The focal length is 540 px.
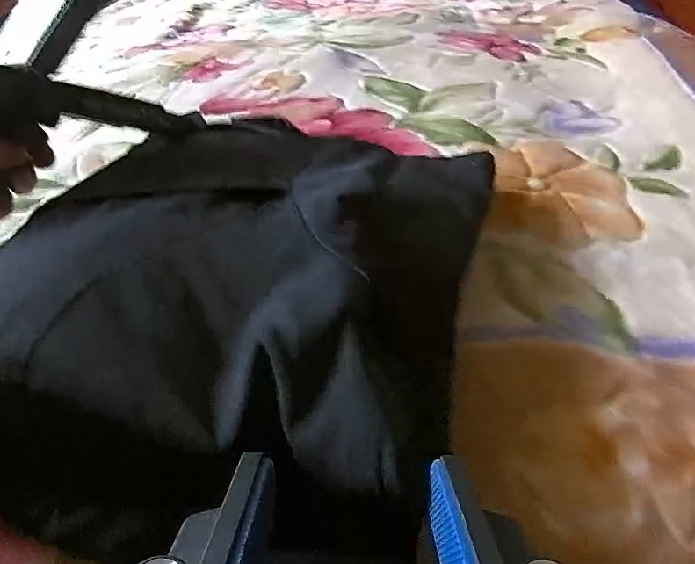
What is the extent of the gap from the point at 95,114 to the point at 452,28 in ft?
2.24

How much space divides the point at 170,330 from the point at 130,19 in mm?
1197

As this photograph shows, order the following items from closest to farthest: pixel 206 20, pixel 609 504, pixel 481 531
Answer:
pixel 481 531 < pixel 609 504 < pixel 206 20

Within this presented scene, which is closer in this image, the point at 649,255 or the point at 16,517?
the point at 16,517

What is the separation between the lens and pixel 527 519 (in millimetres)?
193

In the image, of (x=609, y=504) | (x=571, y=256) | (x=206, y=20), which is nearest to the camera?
(x=609, y=504)

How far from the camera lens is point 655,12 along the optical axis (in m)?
1.01

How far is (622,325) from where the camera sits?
11.50 inches

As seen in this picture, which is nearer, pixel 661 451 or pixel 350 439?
pixel 350 439

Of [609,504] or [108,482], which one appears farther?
[609,504]

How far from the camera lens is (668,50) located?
1.924ft

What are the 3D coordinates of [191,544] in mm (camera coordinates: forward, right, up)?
(82, -27, -44)

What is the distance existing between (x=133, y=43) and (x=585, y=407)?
0.99 meters

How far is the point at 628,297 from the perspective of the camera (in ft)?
1.03

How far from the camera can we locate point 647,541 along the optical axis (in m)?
0.18

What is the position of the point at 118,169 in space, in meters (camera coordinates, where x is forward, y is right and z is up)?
(0.263, -0.119, 0.060)

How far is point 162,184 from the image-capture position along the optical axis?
252 mm

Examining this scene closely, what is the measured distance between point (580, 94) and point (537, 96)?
0.06 m

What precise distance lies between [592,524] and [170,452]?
163mm

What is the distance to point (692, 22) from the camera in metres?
1.01

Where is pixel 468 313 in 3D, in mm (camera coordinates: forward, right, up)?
(300, 68, -17)

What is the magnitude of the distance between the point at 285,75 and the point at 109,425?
0.56 meters

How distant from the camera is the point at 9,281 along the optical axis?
0.624ft
